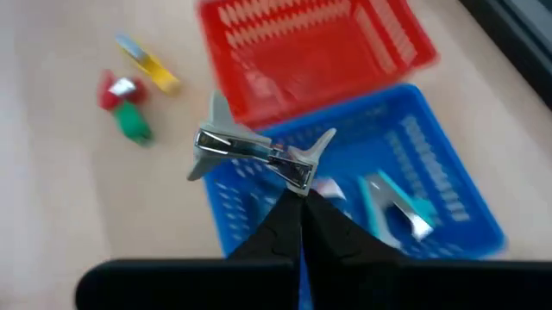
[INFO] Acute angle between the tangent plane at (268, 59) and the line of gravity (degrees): 89
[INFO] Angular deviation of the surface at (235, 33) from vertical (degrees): 13
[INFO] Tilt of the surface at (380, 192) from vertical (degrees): 75
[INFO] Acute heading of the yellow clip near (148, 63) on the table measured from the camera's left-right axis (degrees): 44
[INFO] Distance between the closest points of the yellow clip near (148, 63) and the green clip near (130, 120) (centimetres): 2.8
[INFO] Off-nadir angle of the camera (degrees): 18
